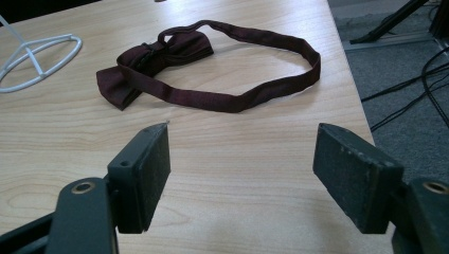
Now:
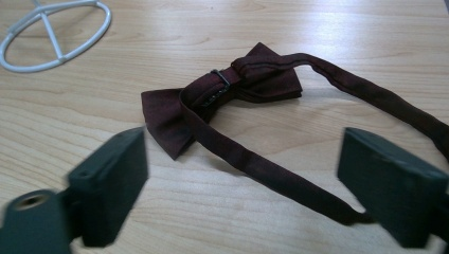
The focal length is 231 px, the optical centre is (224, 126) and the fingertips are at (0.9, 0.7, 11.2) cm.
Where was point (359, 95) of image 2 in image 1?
[252, 41]
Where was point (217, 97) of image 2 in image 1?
[147, 60]
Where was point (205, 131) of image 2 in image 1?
[135, 77]
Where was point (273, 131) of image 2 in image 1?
[193, 77]
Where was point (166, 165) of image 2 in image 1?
[115, 115]
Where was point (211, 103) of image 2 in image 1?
[143, 64]
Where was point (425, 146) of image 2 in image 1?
[296, 59]
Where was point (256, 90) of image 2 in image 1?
[180, 54]
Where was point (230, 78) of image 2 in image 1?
[156, 47]
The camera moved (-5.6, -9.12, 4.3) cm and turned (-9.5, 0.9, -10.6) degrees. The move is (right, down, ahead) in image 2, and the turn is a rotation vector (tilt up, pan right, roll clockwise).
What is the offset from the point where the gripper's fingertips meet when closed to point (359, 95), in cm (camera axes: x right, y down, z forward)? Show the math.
Match in image 1: (252, 41)
Lens distortion: small
With the camera's turn undone = (252, 41) rotated by (9.5, -0.9, 10.6) degrees = (270, 2)
Disparity in y = 2 - 95 = -93 px
Pixels from centre = 2 - 126 = -124 px
Depth = (focal length * move down - pixels from centre * move ahead) / disparity = (231 * (-9.12) - (-124) * 4.3) / (-93) = (-2106.72 - (-533.2)) / (-93) = -1573.52 / (-93) = 16.9 cm
Right of the camera ≈ 10.0 cm
Down from the camera ≈ -2.3 cm
From the fingertips = (right, down, depth) - fingertips = (10.0, -2.3, 16.9) - (0.9, 0.7, 11.2) = (9.1, -3.0, 5.7) cm
Would closing now pinch that exact spot? no
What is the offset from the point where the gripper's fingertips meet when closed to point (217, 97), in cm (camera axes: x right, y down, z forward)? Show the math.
Match in image 1: (147, 60)
Lens distortion: small
With the camera's turn undone = (147, 60) rotated by (9.5, -0.9, 10.6) degrees = (156, 1)
Disparity in y = 1 - 97 = -96 px
Pixels from centre = 1 - 126 = -125 px
Depth = (focal length * move down - pixels from centre * move ahead) / disparity = (231 * (-9.12) - (-125) * 4.3) / (-96) = (-2106.72 - (-537.5)) / (-96) = -1569.22 / (-96) = 16.3 cm
Right of the camera = (x - centre x) * depth / focal length = (217 - 224) * 16.3 / 231 = -0.5 cm
Down from the camera = (y - centre y) * depth / focal length = (97 - 126) * 16.3 / 231 = -2.0 cm
From the fingertips = (right, down, depth) - fingertips = (-0.5, -2.0, 16.3) - (0.9, 0.7, 11.2) = (-1.4, -2.7, 5.1) cm
Would closing now pinch that exact spot? no
